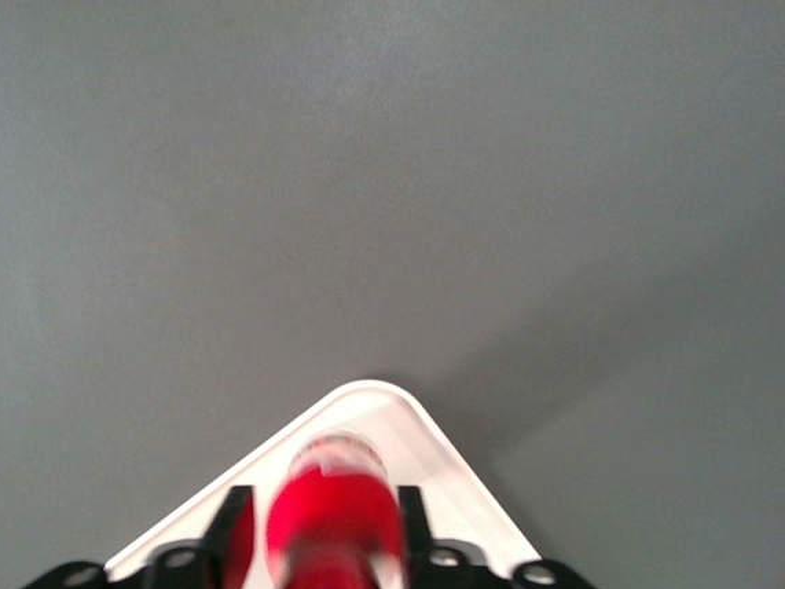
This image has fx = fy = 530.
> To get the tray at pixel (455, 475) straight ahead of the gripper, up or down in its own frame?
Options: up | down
down
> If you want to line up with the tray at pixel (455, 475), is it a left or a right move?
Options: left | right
right
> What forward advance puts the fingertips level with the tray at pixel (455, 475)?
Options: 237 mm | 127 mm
127 mm
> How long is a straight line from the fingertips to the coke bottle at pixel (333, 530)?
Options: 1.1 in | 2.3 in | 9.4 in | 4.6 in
1.1 in
